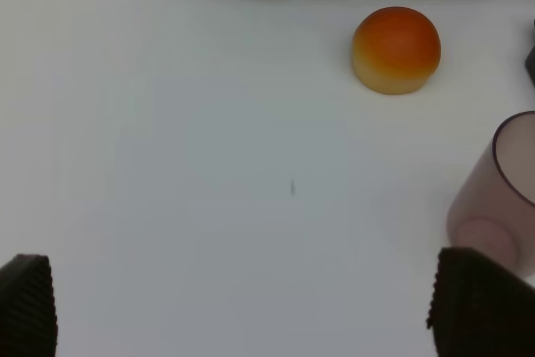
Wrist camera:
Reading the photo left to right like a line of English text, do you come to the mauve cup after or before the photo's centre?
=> after
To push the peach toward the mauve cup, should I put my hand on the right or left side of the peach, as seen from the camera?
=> left
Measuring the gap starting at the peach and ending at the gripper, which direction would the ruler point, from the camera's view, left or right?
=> left
